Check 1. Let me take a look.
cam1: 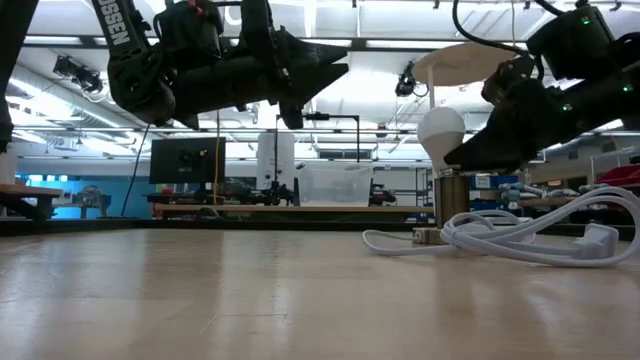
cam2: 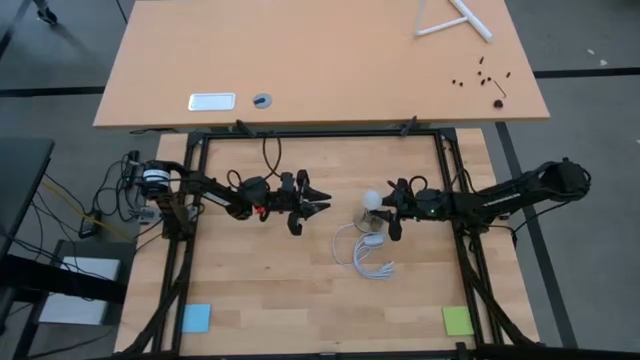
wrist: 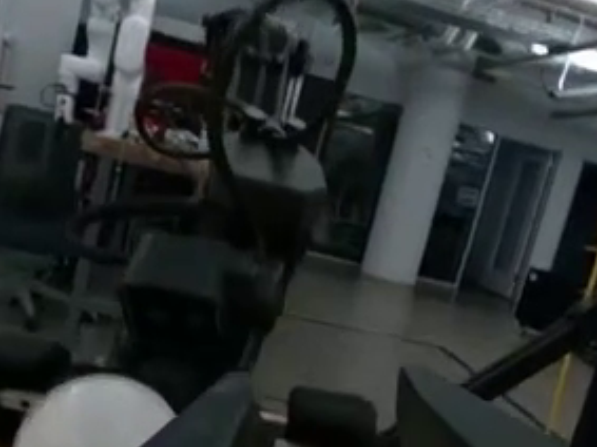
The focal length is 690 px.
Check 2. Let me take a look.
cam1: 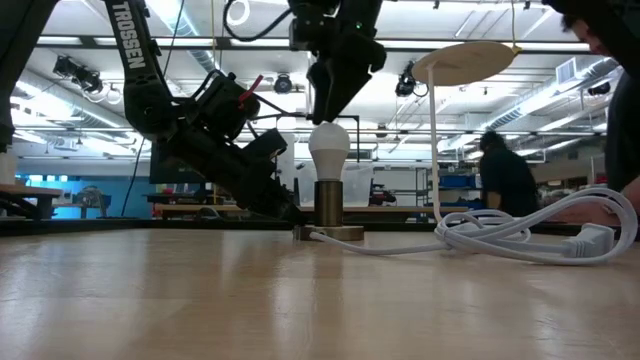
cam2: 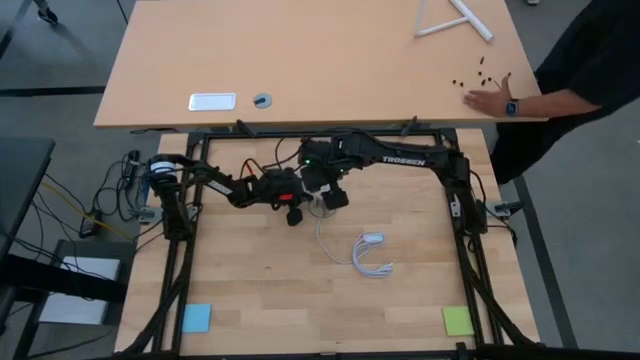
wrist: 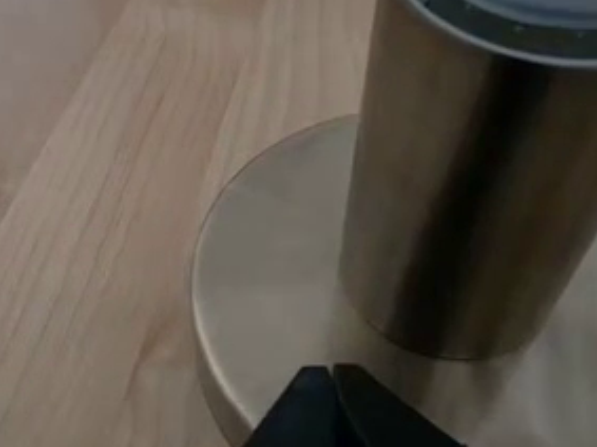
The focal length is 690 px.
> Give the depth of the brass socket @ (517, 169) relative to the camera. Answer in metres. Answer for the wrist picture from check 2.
0.08 m
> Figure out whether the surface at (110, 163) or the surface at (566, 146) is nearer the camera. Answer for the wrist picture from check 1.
the surface at (110, 163)
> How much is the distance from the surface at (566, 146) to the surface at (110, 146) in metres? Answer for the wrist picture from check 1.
4.48 m
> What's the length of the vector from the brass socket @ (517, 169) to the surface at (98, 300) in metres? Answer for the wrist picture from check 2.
0.10 m
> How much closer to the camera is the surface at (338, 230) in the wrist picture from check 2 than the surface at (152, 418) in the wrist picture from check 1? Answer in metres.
0.15 m
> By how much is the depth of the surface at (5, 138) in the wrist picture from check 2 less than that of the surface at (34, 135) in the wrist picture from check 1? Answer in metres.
3.12 m
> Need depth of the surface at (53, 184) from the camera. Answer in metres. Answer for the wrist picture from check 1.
3.27 m
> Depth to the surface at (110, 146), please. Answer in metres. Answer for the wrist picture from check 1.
2.44 m
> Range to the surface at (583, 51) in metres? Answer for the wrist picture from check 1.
5.61 m
